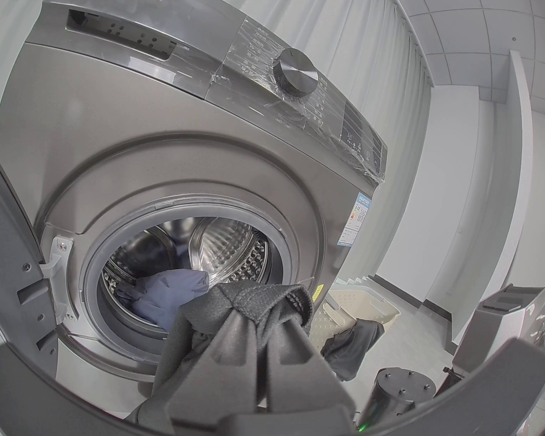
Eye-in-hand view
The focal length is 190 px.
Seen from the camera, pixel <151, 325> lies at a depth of 293 mm.
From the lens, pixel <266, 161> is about 218 mm away.
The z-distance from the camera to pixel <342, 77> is 869 mm.
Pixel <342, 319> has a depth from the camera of 612 mm.
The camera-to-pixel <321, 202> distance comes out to 288 mm.
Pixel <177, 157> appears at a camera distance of 166 mm.
